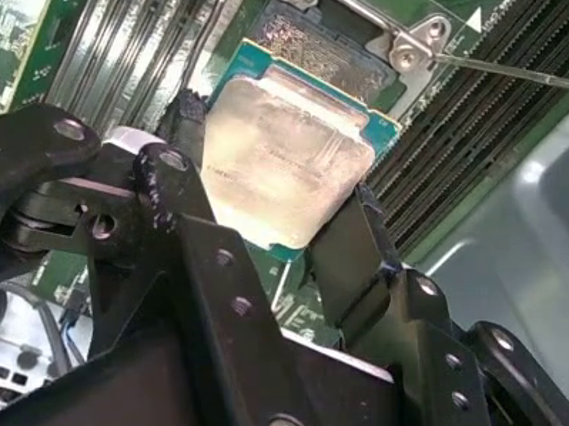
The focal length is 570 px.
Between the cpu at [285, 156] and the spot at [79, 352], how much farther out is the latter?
151 millimeters
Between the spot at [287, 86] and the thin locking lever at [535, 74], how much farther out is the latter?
59 millimeters
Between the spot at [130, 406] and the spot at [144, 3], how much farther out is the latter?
115 millimeters
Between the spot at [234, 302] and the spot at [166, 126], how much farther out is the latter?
60 millimeters
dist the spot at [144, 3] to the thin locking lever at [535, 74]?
131 millimeters
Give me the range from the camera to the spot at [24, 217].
96 millimeters
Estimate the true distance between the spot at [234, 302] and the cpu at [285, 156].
69 millimeters
